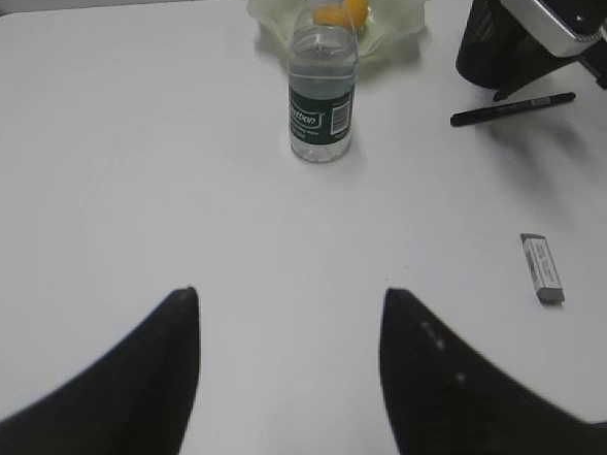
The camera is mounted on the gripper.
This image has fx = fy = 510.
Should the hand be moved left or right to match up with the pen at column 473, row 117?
right

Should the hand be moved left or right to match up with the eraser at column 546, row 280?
right

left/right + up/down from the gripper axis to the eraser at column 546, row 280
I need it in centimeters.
right: 19.7 centimeters, then down: 12.5 centimeters

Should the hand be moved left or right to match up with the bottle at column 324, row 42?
right

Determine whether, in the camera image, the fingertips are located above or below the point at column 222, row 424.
above

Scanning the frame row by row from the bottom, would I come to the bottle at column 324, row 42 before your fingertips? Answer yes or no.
no

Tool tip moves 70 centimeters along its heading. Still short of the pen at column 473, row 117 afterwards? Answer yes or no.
no

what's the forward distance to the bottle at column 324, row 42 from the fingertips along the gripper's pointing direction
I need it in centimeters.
31.3 centimeters

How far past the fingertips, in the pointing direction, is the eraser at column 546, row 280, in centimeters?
23.5 centimeters

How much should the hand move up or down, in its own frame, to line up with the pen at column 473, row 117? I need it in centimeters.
down: 3.9 centimeters

